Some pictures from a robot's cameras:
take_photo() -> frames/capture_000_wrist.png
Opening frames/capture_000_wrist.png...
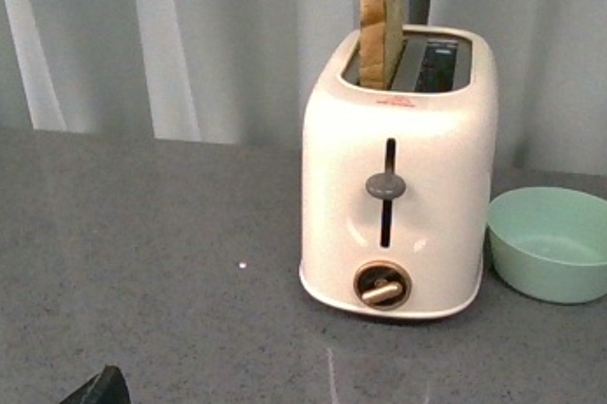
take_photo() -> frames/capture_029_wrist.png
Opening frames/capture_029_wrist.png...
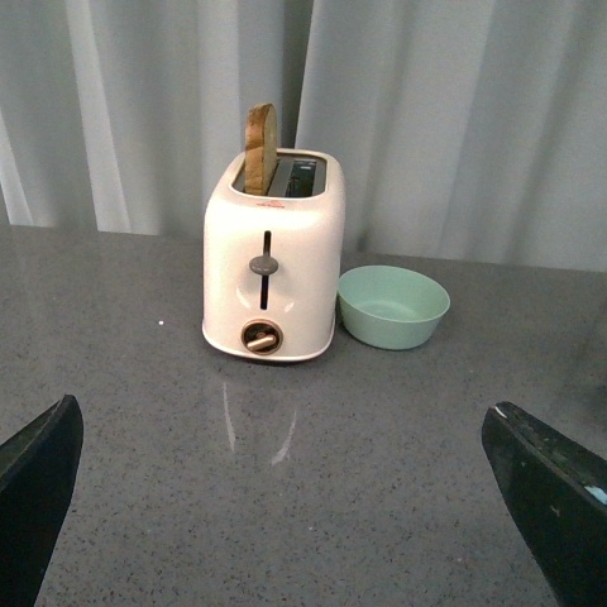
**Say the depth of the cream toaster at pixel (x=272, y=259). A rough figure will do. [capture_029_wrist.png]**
Somewhere near 42 centimeters.

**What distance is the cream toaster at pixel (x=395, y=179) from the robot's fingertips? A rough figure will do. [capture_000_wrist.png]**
I'd put it at 33 centimeters.

